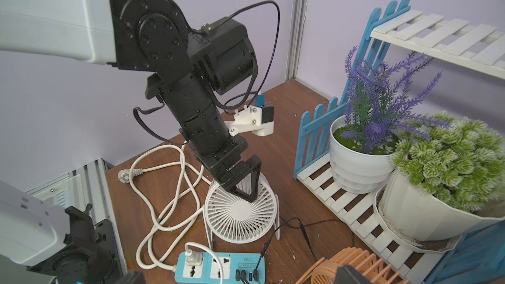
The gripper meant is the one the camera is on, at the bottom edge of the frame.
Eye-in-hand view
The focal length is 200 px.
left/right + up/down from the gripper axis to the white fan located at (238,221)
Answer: The sideways and vertical offset from the gripper's axis to the white fan located at (238,221) is 0.016m to the right and 0.148m down.
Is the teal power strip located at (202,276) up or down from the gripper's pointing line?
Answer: In gripper coordinates, pointing straight at the teal power strip located at (202,276) requires the gripper to move down.
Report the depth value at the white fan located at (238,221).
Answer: The camera is 0.349m from the white fan located at (238,221).
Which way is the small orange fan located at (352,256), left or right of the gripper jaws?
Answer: It's right for the small orange fan located at (352,256).
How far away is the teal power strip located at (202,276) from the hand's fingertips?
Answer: 0.281m away.
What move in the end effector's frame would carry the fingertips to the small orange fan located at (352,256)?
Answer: In the gripper's own frame, the offset from the fingertips to the small orange fan located at (352,256) is 0.167m to the right, 0.135m down and 0.130m forward.
